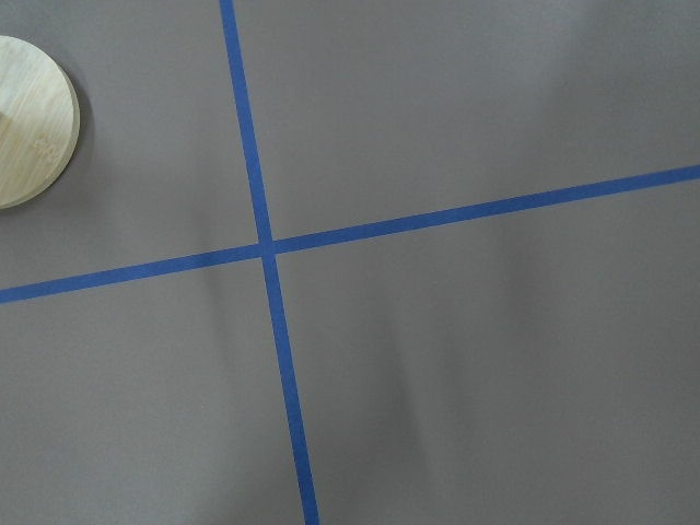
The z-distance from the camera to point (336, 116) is 37.0cm.
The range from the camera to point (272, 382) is 35.7cm.
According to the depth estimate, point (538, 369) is 35.7cm from the camera.
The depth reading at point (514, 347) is 35.9cm.
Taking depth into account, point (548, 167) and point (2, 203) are 38.6cm apart.
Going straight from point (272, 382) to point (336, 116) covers 19.6cm.
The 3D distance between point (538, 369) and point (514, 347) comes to 2.3cm.
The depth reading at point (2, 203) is 35.2cm.
